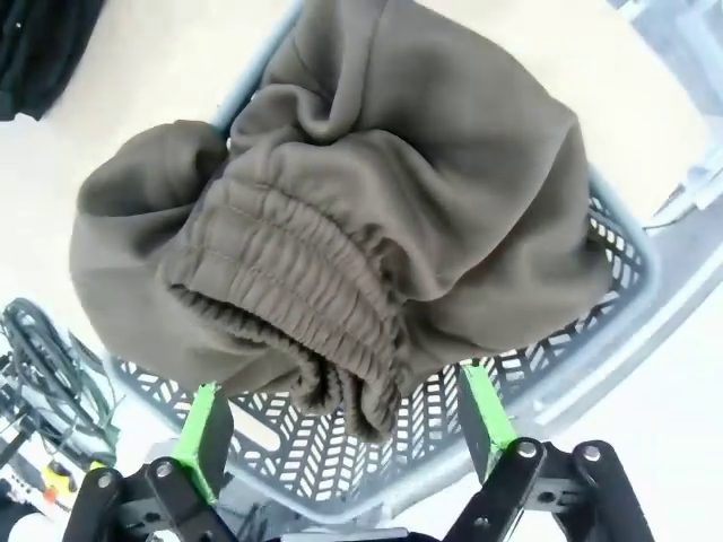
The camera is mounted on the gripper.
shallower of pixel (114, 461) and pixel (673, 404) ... pixel (114, 461)
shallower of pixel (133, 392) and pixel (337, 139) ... pixel (337, 139)
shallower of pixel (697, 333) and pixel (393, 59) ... pixel (393, 59)
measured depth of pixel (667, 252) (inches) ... 45.1
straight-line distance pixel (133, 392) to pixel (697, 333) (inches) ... 62.2
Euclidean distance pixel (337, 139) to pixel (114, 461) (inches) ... 37.2
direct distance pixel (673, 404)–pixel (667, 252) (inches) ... 20.5
